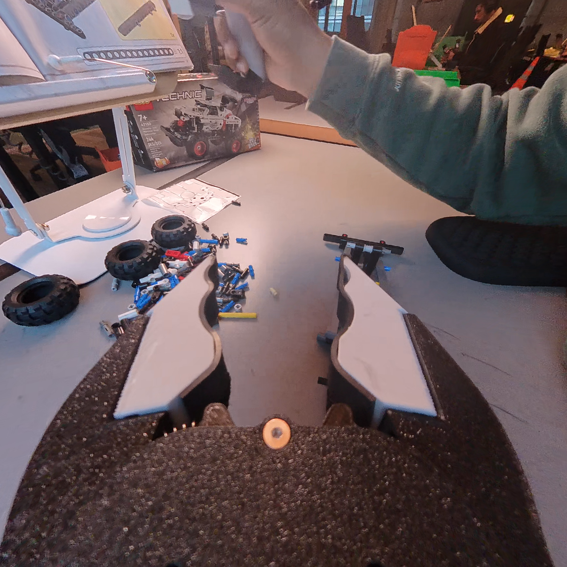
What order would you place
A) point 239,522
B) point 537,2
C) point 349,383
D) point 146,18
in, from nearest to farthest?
point 239,522 → point 349,383 → point 146,18 → point 537,2

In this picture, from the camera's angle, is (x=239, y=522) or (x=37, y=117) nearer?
(x=239, y=522)

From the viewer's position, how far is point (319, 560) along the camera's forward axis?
3.7 cm

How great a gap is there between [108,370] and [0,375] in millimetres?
229

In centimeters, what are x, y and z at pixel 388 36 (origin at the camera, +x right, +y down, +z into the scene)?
(170.8, -403.1, 388.1)

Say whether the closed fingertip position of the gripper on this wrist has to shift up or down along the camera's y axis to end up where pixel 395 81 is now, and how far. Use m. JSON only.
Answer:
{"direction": "up", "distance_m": 0.205}

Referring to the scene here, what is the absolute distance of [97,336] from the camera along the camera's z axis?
0.224 meters

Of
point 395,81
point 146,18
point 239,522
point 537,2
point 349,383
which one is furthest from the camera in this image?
point 537,2

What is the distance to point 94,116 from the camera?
54.67 inches

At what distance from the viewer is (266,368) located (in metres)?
0.205

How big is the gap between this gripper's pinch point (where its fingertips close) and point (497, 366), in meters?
0.213

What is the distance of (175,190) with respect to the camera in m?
0.417

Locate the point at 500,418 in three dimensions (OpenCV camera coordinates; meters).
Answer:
(0.163, 0.101, 0.178)

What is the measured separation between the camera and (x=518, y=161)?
0.253 metres

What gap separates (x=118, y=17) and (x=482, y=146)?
1.392 ft

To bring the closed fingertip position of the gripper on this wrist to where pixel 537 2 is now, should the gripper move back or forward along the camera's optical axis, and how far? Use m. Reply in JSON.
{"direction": "forward", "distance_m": 3.574}

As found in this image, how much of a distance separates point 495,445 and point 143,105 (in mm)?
588

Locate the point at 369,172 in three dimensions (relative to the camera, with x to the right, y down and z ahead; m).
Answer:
(0.184, -0.238, 0.507)

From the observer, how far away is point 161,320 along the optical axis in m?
0.088

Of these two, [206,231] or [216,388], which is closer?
[216,388]

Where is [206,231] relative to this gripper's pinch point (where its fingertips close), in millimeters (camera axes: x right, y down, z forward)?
(-112, -62, 195)

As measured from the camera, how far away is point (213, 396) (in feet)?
0.234

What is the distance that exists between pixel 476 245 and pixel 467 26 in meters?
5.265

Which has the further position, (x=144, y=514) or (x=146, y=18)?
(x=146, y=18)

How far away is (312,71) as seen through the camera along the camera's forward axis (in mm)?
258

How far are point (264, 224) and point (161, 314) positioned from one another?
0.291 m

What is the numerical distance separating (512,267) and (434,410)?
0.310 metres
